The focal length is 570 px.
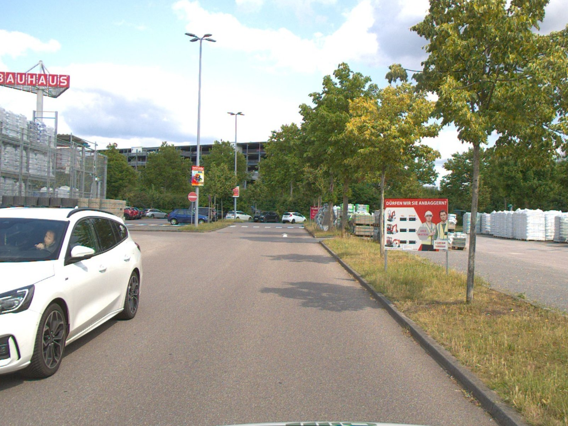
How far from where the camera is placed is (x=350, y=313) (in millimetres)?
8608

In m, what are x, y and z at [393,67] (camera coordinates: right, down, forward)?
(1.60, -2.01, 8.31)

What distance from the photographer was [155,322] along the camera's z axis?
779cm

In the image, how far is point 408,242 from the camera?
38.1ft

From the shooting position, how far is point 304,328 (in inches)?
295

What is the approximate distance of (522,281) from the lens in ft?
41.0

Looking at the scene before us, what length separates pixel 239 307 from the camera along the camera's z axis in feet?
29.4

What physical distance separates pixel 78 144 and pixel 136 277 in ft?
83.0

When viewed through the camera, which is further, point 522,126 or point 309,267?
point 309,267

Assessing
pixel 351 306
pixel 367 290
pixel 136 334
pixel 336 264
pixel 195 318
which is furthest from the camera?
pixel 336 264

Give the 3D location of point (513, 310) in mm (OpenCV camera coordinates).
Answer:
(3159, 1282, 7813)

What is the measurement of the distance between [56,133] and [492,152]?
23.8 meters

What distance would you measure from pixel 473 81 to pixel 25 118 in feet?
67.9

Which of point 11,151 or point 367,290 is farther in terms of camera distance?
point 11,151

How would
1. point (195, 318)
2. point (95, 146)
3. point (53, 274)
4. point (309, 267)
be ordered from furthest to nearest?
point (95, 146)
point (309, 267)
point (195, 318)
point (53, 274)

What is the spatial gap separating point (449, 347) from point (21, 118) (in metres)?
21.9

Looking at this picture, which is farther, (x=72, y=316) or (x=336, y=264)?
(x=336, y=264)

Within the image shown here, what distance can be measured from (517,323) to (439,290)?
280 cm

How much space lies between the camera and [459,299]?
8.53m

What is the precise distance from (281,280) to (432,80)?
5.86 m

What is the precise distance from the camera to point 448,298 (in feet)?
29.2

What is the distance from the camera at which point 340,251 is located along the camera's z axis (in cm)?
1951

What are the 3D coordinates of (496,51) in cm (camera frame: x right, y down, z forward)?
(286, -207, 763)
